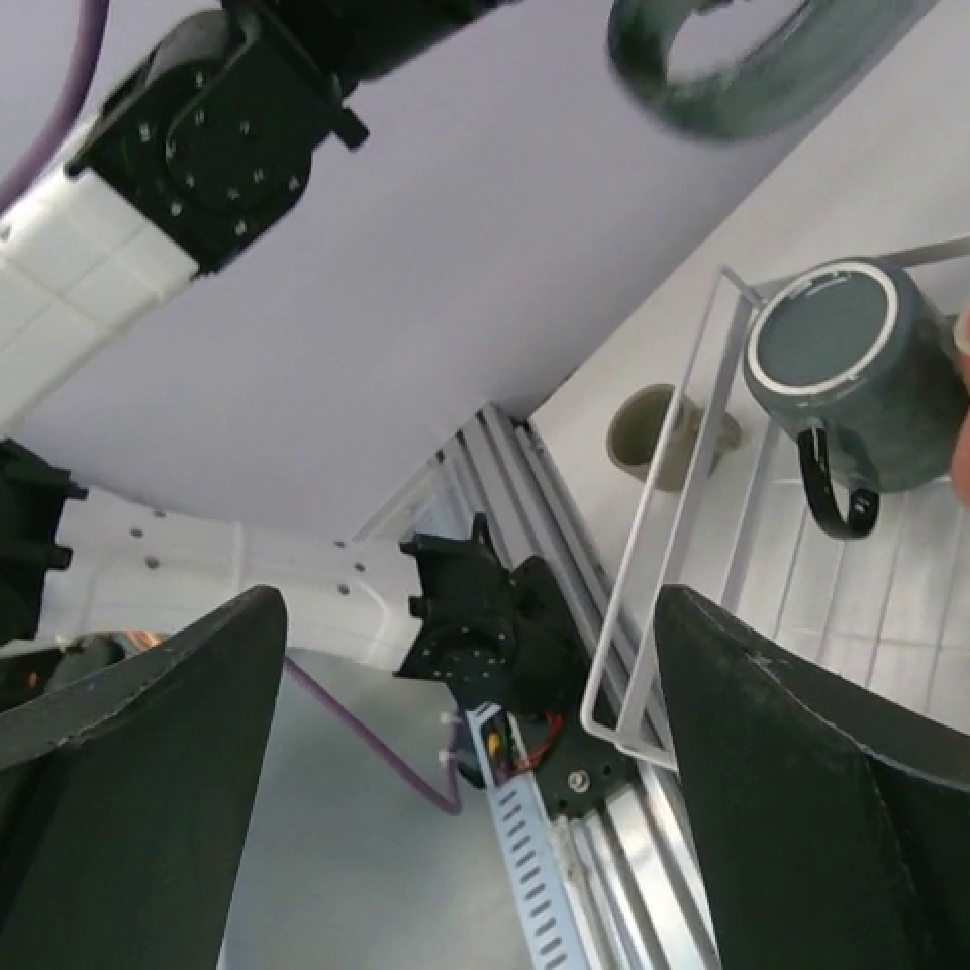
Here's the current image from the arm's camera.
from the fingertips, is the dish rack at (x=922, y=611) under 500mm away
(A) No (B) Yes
(B)

